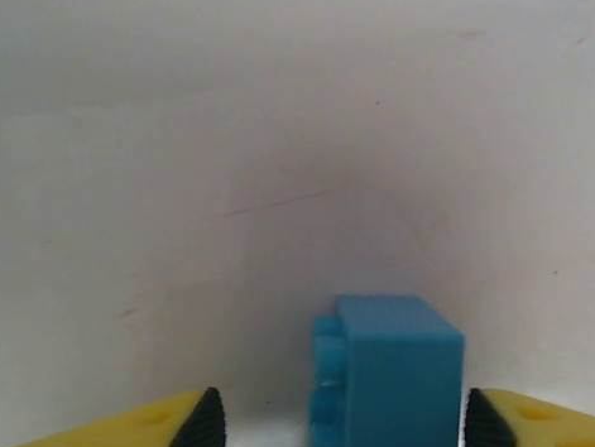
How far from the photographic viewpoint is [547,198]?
0.109 metres

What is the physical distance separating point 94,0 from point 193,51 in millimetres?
23

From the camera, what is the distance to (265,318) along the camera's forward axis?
0.364 feet

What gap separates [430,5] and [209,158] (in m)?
0.059

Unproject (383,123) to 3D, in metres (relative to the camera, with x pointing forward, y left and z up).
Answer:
(0.108, -0.019, 0.022)

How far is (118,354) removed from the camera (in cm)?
11.2

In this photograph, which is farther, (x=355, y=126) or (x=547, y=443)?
(x=355, y=126)

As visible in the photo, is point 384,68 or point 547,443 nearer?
point 547,443

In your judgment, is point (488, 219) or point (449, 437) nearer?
point (449, 437)

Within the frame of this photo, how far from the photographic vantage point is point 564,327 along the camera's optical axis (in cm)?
11.1

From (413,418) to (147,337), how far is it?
6.1cm

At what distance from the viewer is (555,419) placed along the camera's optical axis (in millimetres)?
72

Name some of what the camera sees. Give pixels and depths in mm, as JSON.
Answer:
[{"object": "blue brick", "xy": [384, 418], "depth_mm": 82}]

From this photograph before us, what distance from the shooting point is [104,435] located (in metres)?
0.075

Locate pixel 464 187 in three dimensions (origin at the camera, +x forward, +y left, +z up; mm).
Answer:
(109, -37, 8)

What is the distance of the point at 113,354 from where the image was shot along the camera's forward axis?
11.2 cm

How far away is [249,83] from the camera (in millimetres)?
108

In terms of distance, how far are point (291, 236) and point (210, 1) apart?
0.174ft
